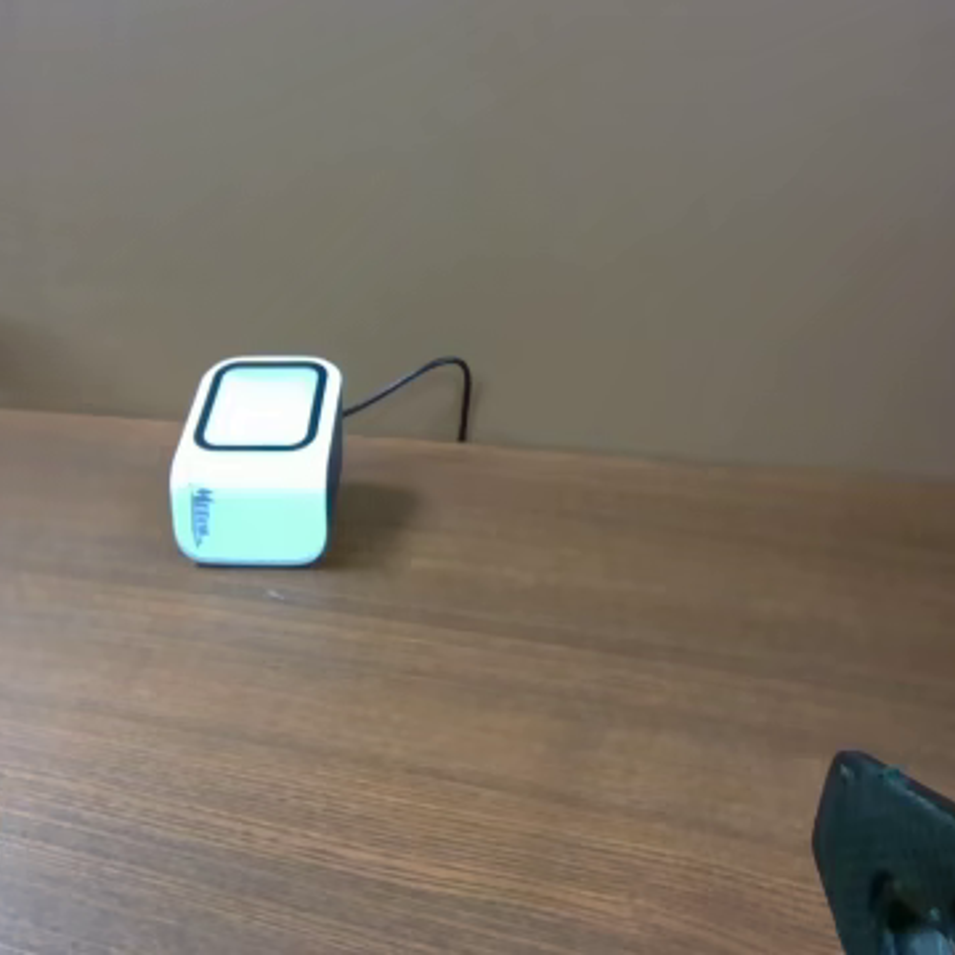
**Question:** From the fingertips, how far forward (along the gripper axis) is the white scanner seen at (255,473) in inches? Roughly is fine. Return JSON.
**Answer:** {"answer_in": 14}

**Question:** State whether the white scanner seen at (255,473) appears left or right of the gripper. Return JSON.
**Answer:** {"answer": "left"}

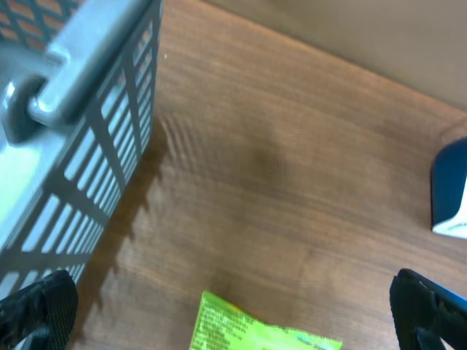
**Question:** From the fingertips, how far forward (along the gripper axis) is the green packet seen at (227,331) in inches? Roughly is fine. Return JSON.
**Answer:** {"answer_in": 6}

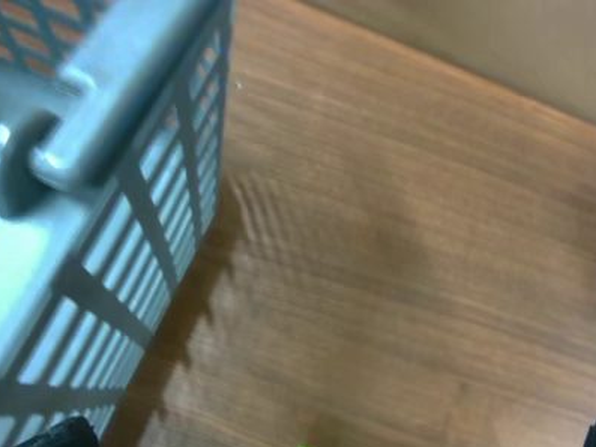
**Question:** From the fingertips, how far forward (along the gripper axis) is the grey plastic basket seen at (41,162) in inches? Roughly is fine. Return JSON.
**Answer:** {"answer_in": 2}

